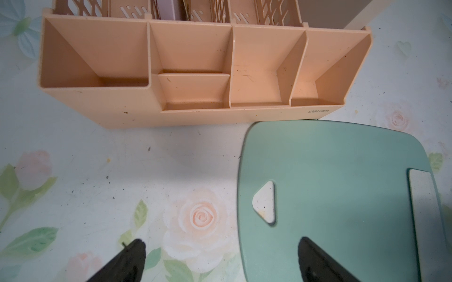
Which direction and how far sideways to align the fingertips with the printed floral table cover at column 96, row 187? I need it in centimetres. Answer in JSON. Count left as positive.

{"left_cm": 15.7}

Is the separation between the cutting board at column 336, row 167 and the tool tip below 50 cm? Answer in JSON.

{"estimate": true}

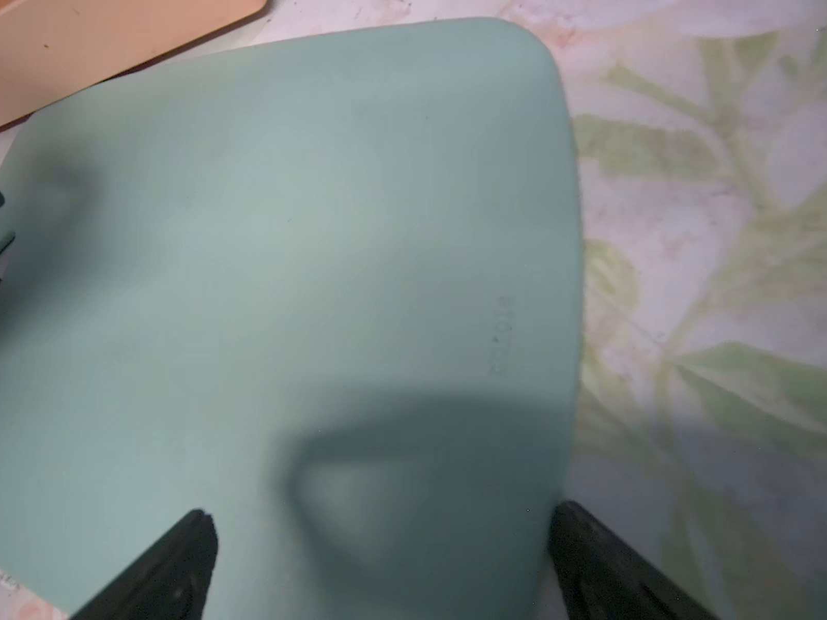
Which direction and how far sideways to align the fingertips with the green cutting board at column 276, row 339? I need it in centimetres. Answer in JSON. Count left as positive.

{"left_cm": 3.4}

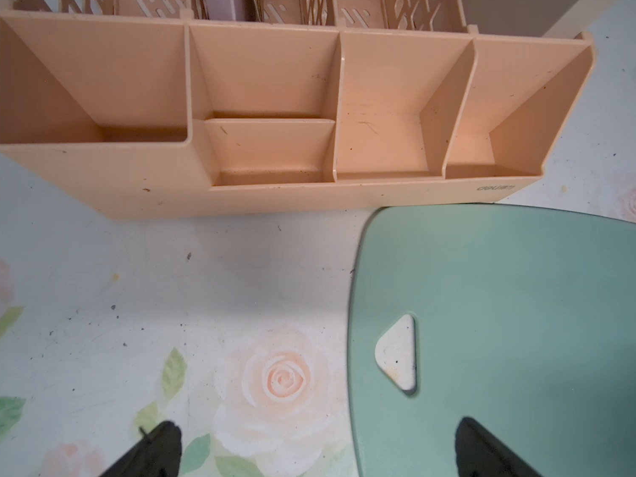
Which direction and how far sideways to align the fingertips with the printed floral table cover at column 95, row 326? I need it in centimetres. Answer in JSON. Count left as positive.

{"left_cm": 15.5}

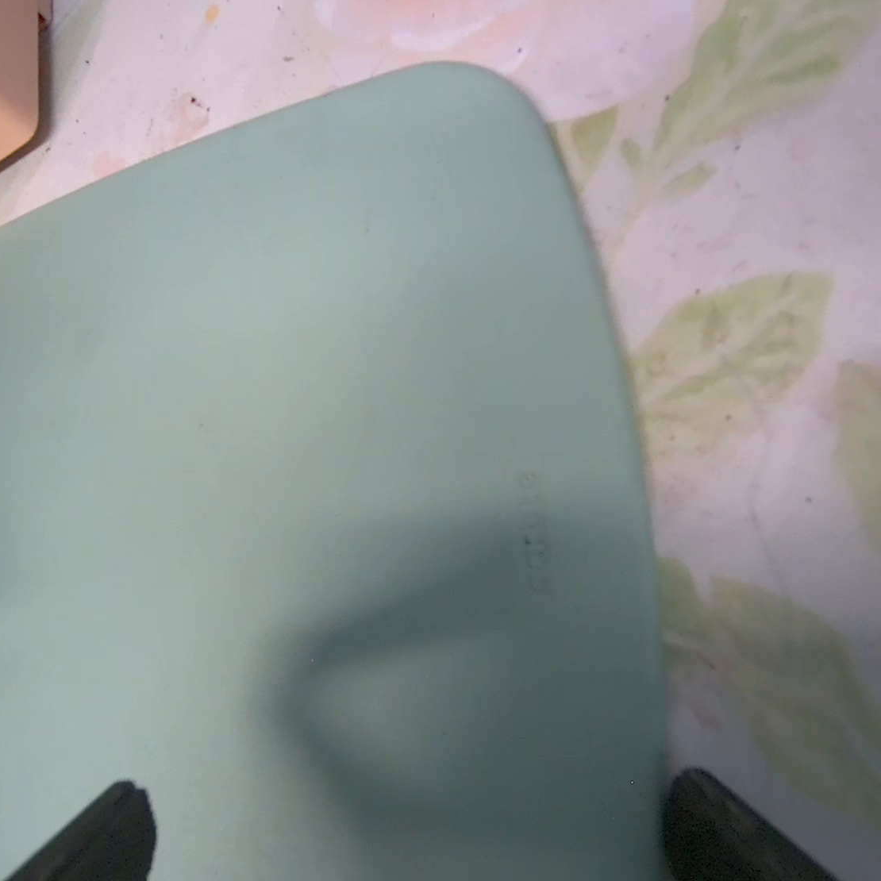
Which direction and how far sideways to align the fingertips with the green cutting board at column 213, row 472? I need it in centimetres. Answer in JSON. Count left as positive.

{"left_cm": 4.6}

